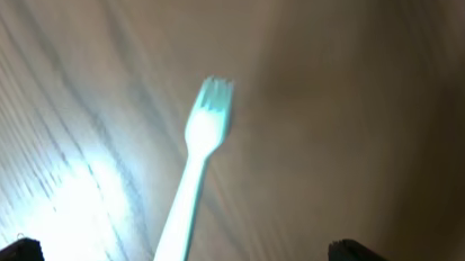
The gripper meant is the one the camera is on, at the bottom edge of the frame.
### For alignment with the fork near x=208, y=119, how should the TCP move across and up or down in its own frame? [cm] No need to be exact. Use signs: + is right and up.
2, -4

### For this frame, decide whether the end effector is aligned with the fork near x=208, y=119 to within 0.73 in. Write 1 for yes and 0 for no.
0

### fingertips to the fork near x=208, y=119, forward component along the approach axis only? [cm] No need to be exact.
17

